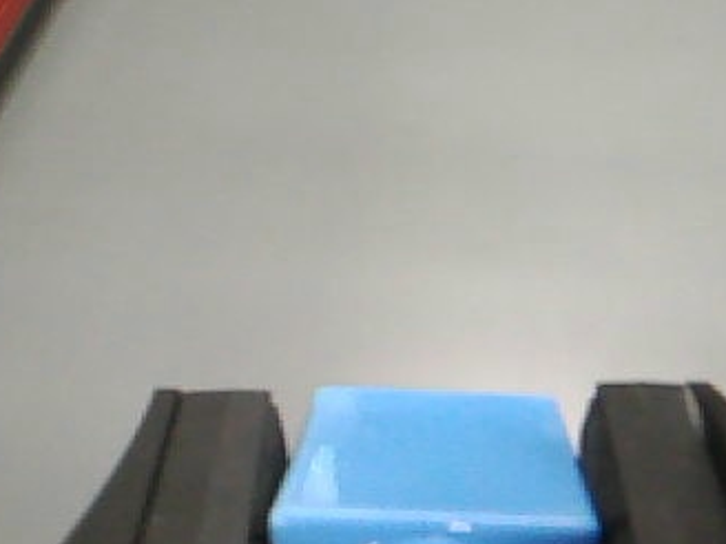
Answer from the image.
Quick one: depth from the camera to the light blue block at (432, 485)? The light blue block at (432, 485) sits 11 centimeters from the camera.
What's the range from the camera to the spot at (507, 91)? The scene depth at the spot at (507, 91) is 172 centimeters.
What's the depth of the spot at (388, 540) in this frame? In this image, the depth of the spot at (388, 540) is roughly 11 centimeters.
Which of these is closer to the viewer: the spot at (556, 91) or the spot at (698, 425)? The nearer to the camera, of the spot at (556, 91) and the spot at (698, 425), is the spot at (698, 425).
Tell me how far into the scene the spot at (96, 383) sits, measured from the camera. The distance between the lens and the spot at (96, 383) is 147 centimeters.
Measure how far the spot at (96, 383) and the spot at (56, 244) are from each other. The distance from the spot at (96, 383) to the spot at (56, 244) is 26 centimeters.
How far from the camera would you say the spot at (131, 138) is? From the lens, the spot at (131, 138) is about 174 centimeters away.
